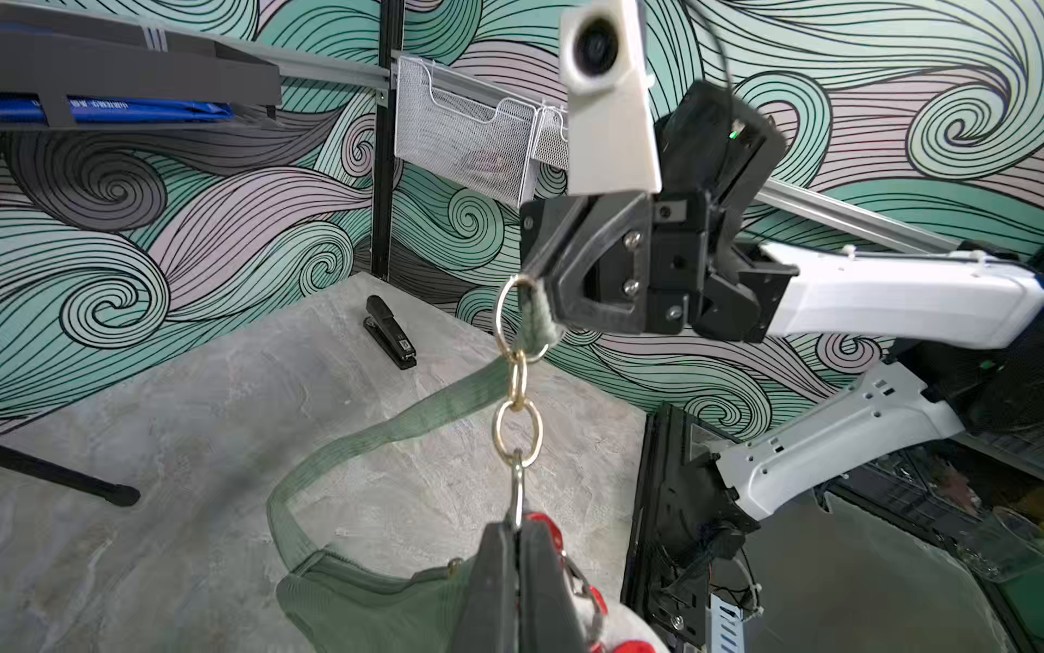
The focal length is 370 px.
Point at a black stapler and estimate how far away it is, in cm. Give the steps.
Position in the image: (382, 325)
Edges: (366, 301), (410, 367)
Size in pixels = √((410 − 366)² + (367 − 301)²) = 79 px
True size ≈ 15.4 cm
Distance = focal length × true size ÷ size in pixels = 370 × 15.4 ÷ 79 = 72.1 cm
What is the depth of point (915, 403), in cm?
32.7
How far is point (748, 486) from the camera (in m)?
0.407
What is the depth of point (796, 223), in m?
0.548
